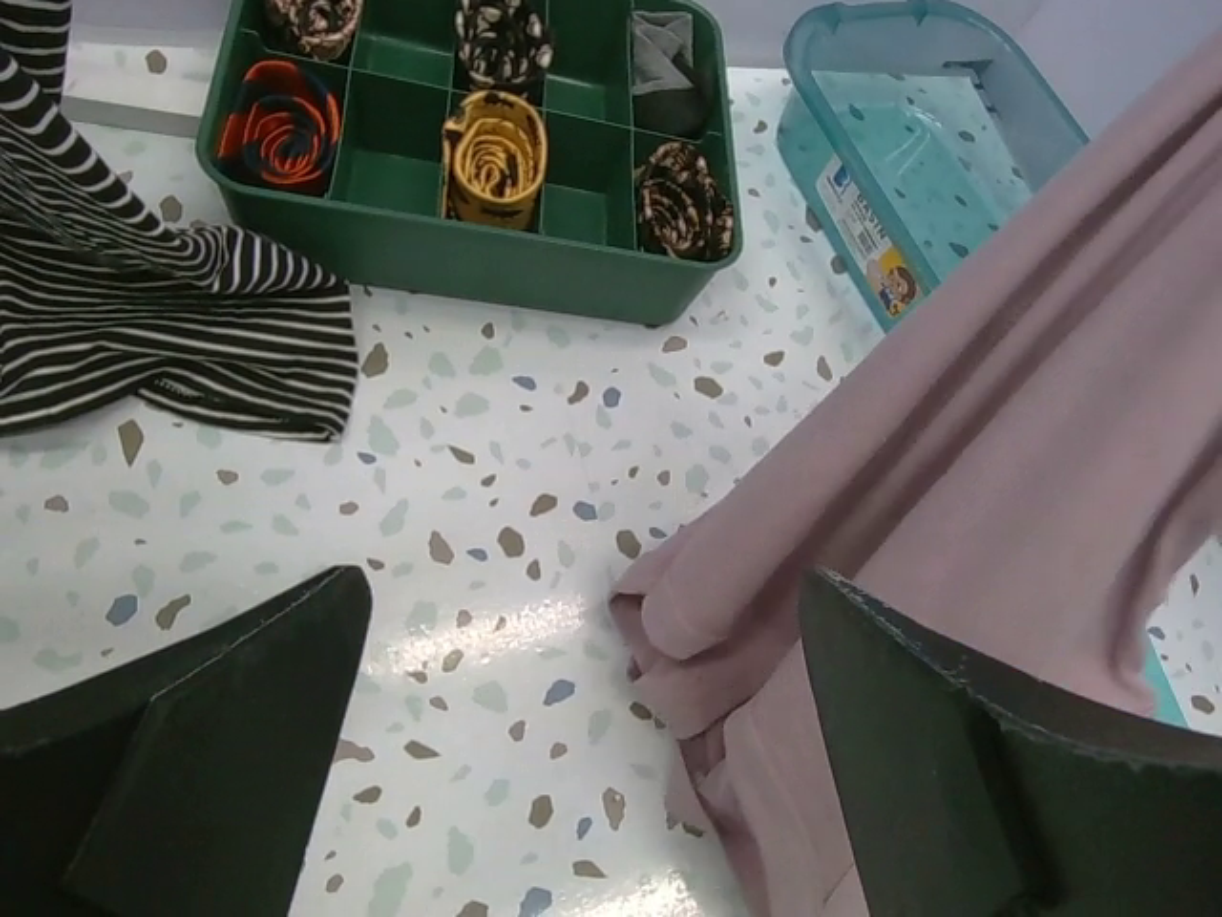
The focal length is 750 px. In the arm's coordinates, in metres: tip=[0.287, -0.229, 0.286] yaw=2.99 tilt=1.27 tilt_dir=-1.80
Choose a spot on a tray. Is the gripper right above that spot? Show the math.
Tray: at (375, 230)
Where the gripper would land: (464, 716)
Error right in the picture ≈ -0.075 m
Error up in the picture ≈ 0.246 m
Picture right, in the arm's axes = (cos(yaw), sin(yaw)) = (cos(2.99), sin(2.99)) = (-0.989, 0.151)
Picture up, in the arm's axes = (-sin(yaw), cos(yaw)) = (-0.151, -0.989)
Move = error right × picture right + error up × picture up = -0.075 × (-0.989, 0.151) + 0.246 × (-0.151, -0.989) = (0.037, -0.255) m
Target = tip + move = (0.287, -0.229) + (0.037, -0.255) = (0.324, -0.484) m
Length of the move = √(0.037² + (-0.255)²) = 0.258 m
Lined up (within 0.02 m)? 0.258 ≥ 0.02, so no
